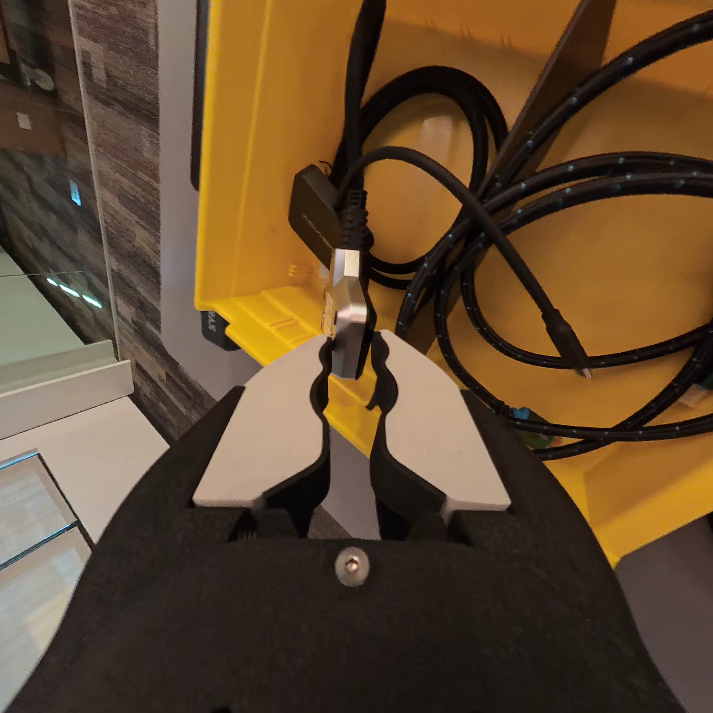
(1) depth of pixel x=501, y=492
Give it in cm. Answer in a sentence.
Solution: From the viewpoint of this photo, pixel x=501, y=492 is 6.5cm away.
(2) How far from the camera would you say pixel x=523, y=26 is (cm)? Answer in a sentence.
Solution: In camera coordinates, pixel x=523, y=26 has a depth of 14.7cm.
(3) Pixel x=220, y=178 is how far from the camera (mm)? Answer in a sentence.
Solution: The distance between the lens and pixel x=220, y=178 is 174mm.
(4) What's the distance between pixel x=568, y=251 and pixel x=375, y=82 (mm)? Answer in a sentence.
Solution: distance from pixel x=568, y=251 to pixel x=375, y=82 is roughly 165mm
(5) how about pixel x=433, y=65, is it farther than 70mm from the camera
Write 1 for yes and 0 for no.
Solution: 1
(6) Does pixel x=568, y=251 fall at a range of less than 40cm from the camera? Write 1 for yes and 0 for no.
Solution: 1
